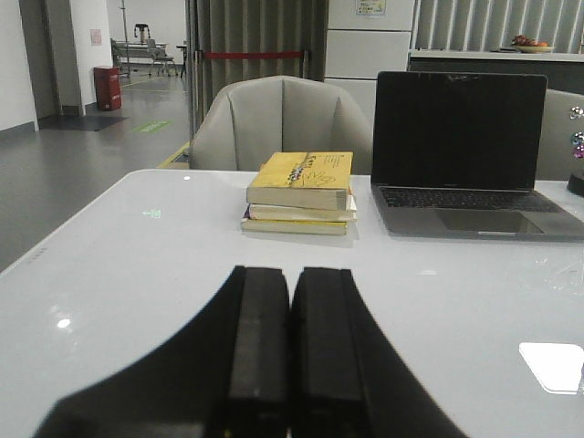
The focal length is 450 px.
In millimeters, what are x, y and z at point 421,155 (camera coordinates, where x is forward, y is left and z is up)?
(827, -237, 80)

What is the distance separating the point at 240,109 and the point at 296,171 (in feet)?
1.648

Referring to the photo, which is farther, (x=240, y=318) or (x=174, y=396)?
(x=240, y=318)

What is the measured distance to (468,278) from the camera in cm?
53.9

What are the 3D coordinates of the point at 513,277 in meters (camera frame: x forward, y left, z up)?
(0.543, -0.266, -0.095)

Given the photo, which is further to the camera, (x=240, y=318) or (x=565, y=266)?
(x=565, y=266)

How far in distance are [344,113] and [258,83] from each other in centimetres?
24.2

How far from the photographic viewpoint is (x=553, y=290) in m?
0.518

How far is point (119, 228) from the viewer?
2.150 ft

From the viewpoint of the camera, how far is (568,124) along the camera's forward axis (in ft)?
3.372

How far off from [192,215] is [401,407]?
66.0 cm

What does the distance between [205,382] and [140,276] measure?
1.611 ft

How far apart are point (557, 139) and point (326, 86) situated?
1.873ft

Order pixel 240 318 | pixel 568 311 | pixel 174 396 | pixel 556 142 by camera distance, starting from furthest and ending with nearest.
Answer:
pixel 556 142, pixel 568 311, pixel 240 318, pixel 174 396

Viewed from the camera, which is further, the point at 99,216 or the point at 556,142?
the point at 556,142

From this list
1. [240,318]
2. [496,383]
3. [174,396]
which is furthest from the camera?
[496,383]

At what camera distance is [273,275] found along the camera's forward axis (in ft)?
0.367

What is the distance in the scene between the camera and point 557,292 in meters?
0.514

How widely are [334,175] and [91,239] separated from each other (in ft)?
1.176

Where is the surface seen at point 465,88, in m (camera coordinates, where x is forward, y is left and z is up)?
(0.802, -0.308, 0.195)

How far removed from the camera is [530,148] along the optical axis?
821mm

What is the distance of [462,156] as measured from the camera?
82.6 centimetres

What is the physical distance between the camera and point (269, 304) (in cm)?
9.9
